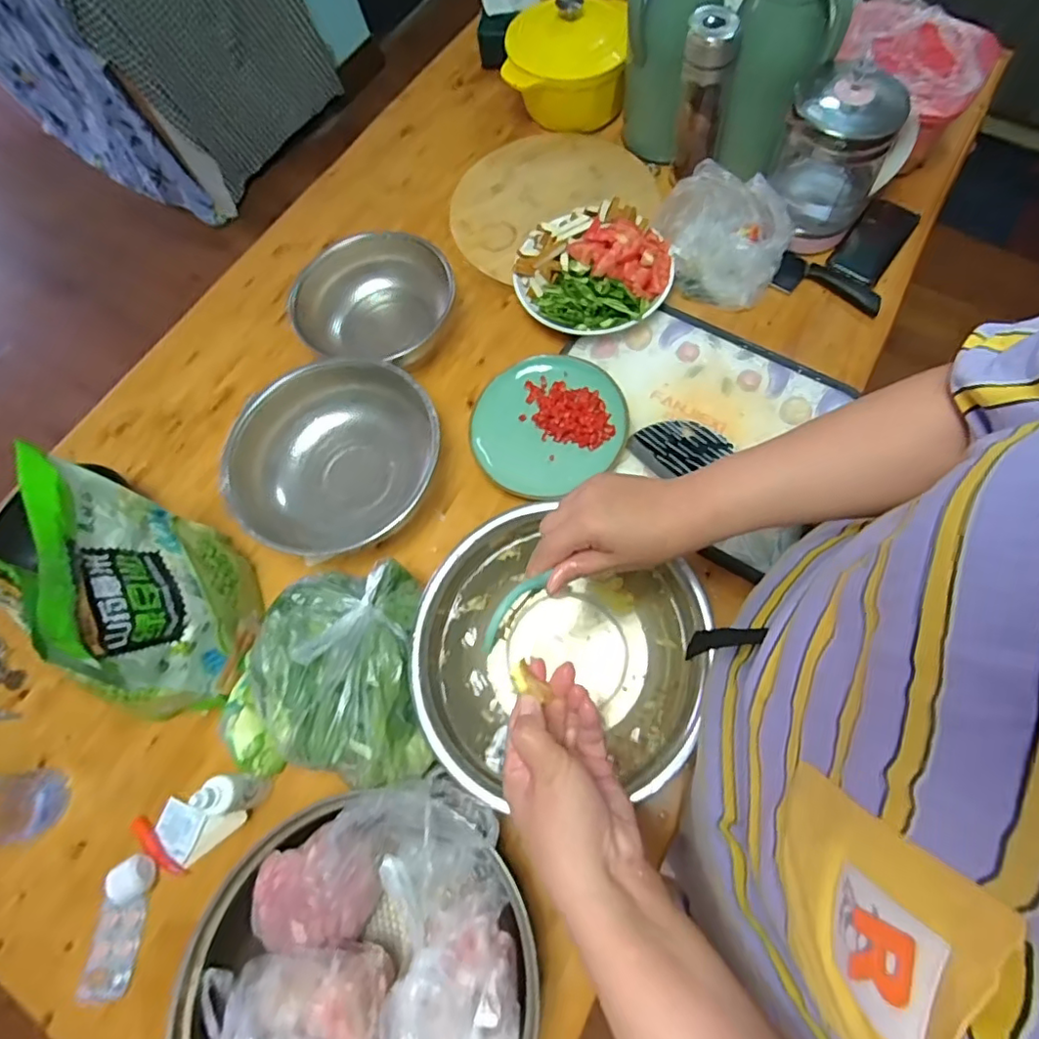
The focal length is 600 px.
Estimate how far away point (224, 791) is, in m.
0.567
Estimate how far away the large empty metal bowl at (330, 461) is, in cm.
72.3
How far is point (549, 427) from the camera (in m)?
0.733
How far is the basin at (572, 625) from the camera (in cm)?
61.0
